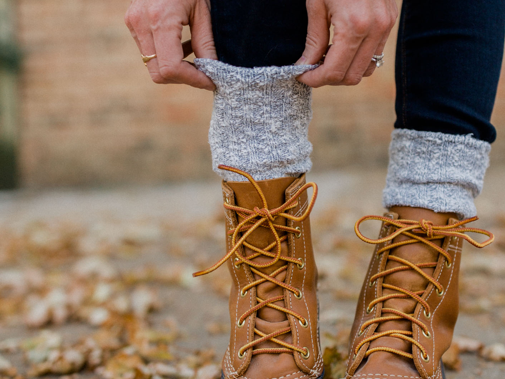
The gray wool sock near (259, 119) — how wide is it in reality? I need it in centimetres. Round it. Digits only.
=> 10
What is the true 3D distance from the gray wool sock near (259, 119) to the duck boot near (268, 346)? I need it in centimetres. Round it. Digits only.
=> 21
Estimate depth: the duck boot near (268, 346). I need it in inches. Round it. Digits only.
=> 34
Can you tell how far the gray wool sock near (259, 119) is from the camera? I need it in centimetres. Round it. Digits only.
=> 86
